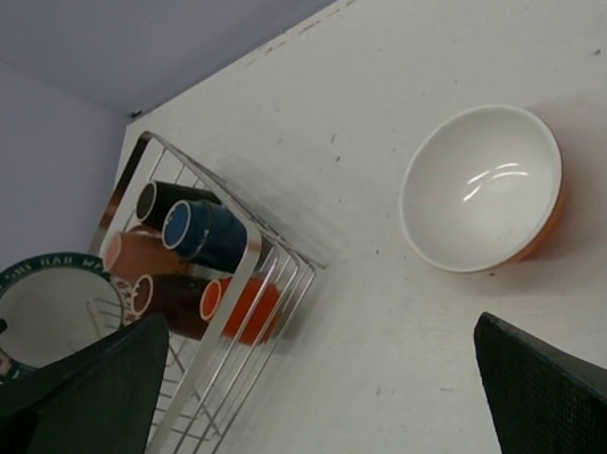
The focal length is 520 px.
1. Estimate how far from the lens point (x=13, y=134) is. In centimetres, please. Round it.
89 centimetres
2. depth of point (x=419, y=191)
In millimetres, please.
381 millimetres
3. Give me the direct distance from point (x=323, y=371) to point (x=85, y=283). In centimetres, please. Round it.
35 centimetres
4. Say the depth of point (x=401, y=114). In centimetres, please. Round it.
48 centimetres
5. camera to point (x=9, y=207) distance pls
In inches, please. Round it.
34 inches
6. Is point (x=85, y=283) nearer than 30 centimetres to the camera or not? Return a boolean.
False
